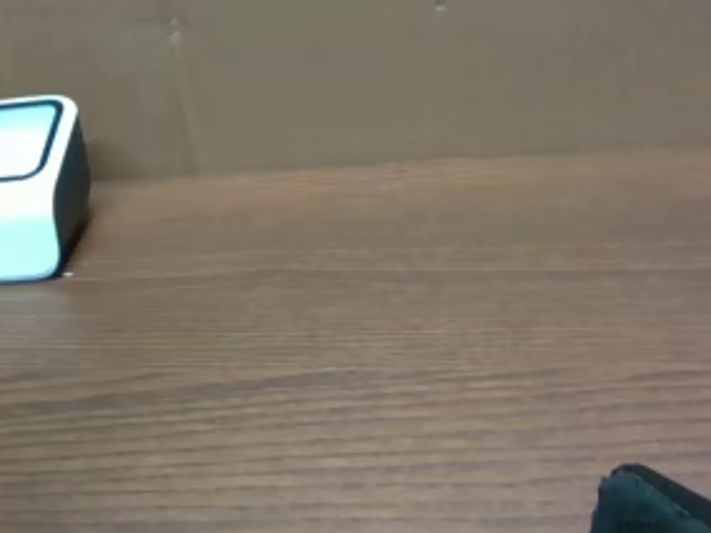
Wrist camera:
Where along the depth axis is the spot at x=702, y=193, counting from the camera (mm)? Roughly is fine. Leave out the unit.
553
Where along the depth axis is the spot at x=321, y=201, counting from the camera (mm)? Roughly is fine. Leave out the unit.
583
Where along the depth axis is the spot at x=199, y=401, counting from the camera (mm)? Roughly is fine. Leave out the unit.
398
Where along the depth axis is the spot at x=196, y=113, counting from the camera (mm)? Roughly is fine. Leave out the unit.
613
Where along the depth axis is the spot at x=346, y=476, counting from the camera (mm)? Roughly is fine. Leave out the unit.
353
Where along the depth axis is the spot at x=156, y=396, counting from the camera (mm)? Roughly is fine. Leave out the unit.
402
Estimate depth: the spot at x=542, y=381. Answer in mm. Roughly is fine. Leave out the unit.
401
